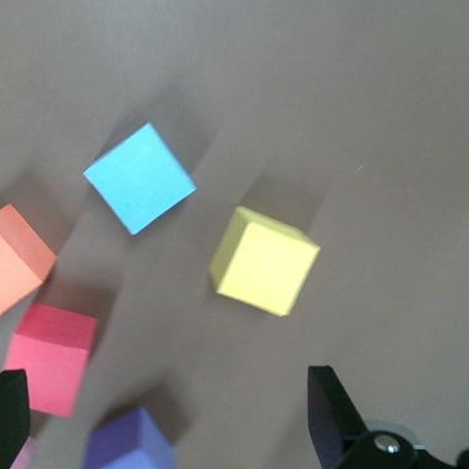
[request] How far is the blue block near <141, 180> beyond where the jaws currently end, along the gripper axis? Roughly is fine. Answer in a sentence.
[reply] Measured along the approach axis, the fingertips are short of the blue block near <141, 180> by 19 centimetres.
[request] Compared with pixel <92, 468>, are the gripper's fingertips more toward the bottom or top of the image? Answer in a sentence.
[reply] The gripper's fingertips are nearer the top of the image than pixel <92, 468>.
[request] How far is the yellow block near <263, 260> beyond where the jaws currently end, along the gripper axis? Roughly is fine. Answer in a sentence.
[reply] Measured along the approach axis, the fingertips are short of the yellow block near <263, 260> by 20 centimetres.
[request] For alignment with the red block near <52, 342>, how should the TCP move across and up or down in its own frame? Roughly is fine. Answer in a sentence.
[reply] Aligning the claw with the red block near <52, 342> in the gripper's frame takes 10 centimetres left and 7 centimetres down.
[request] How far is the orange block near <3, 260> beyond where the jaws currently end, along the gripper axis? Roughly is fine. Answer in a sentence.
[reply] Measured along the approach axis, the fingertips are short of the orange block near <3, 260> by 19 centimetres.
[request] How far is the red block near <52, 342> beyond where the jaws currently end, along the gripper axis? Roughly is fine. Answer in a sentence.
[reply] Measured along the approach axis, the fingertips are short of the red block near <52, 342> by 20 centimetres.
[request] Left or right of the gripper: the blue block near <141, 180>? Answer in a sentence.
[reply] To bring the tool in line with the blue block near <141, 180>, nudge it left.
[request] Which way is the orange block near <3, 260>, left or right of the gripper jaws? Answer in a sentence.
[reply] For alignment with the orange block near <3, 260>, the direction of travel is left.
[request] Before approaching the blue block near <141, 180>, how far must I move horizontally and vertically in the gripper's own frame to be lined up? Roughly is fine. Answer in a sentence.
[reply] To center the blue block near <141, 180> on the tool axis, the gripper moves 3 centimetres left and 6 centimetres up.
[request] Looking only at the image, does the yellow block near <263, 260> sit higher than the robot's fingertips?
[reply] Yes.
